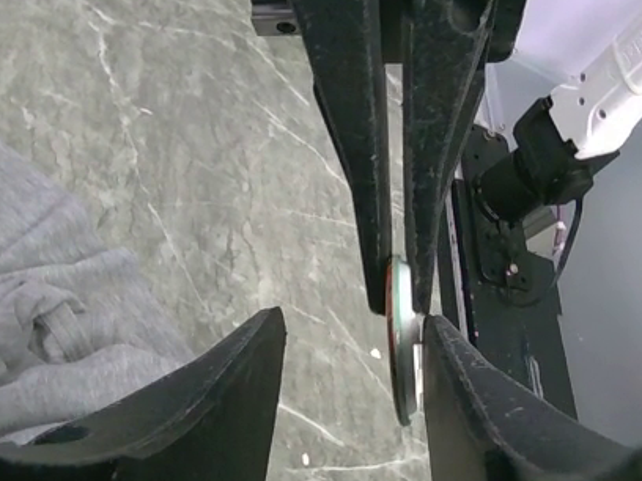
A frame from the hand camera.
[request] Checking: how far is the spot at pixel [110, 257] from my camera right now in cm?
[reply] 40.3
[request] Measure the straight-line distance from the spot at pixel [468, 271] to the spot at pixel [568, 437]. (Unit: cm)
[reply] 52.5
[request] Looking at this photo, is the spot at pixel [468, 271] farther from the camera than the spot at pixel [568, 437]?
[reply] yes
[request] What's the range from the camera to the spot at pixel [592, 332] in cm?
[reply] 63.8
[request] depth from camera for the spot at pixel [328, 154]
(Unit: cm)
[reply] 57.1
